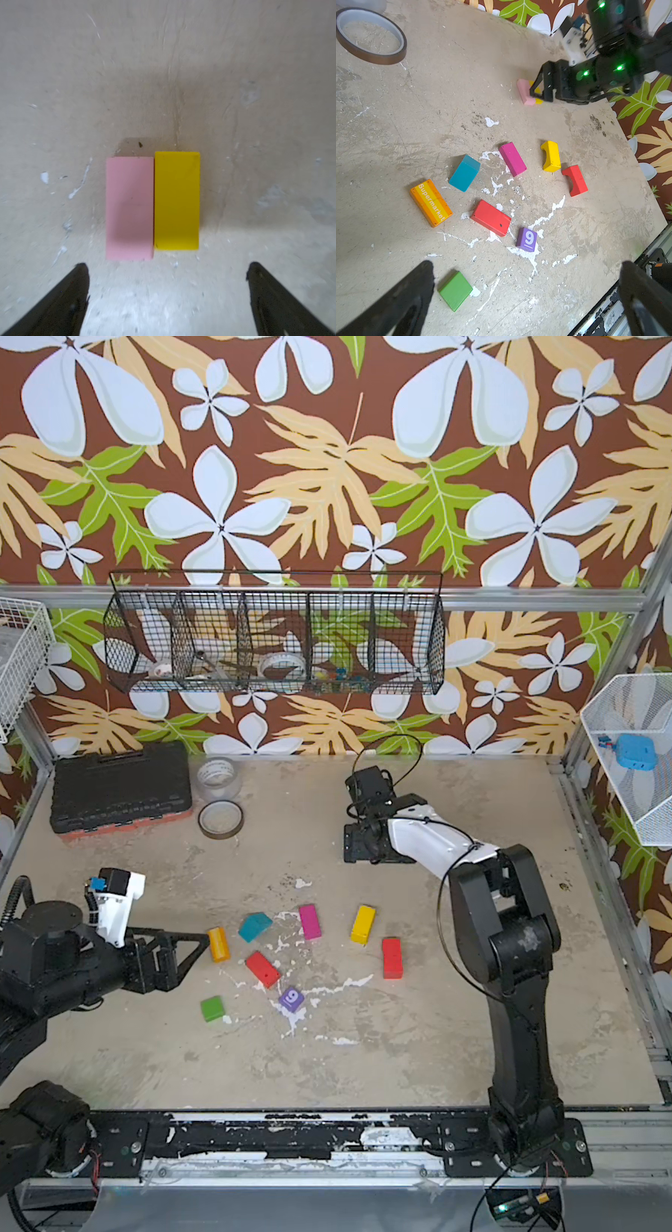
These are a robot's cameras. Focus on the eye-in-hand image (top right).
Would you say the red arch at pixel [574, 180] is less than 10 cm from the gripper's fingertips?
no
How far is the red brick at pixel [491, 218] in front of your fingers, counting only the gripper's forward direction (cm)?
16.8 cm
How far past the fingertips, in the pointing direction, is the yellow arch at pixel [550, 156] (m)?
0.303 m
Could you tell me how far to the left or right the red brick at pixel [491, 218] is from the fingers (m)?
left: 0.053 m
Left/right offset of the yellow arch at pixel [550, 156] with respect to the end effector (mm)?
right: 55 mm
